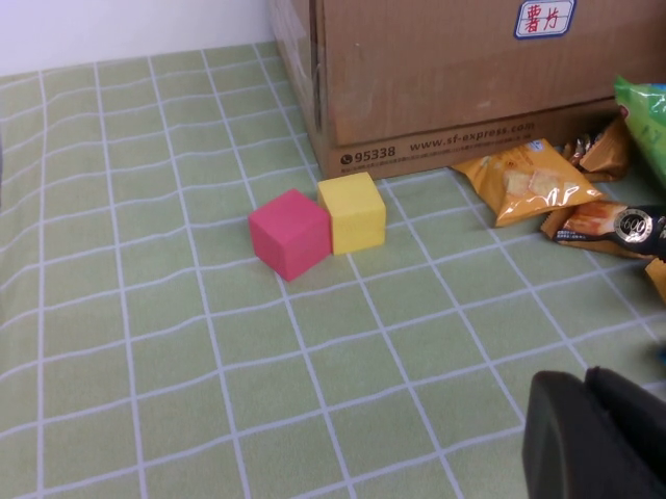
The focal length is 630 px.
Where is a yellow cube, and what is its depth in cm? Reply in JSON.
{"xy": [353, 211], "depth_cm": 39.9}
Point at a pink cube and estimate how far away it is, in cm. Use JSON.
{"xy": [289, 234], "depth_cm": 38.6}
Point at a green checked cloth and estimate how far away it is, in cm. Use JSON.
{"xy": [157, 313], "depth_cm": 39.3}
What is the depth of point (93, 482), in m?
0.320
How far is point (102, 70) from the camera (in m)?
0.598
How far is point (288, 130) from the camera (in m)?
0.526
